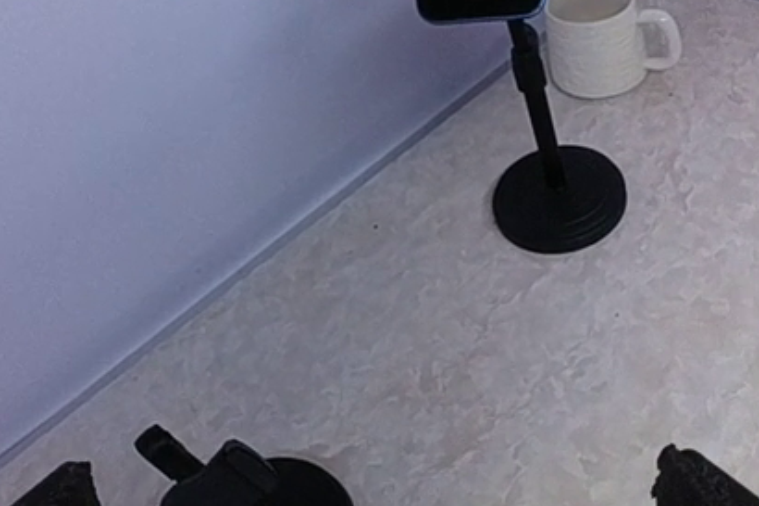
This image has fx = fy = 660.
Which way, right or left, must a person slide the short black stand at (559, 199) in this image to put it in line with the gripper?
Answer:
left
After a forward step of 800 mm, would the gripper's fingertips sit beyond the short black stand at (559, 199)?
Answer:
yes
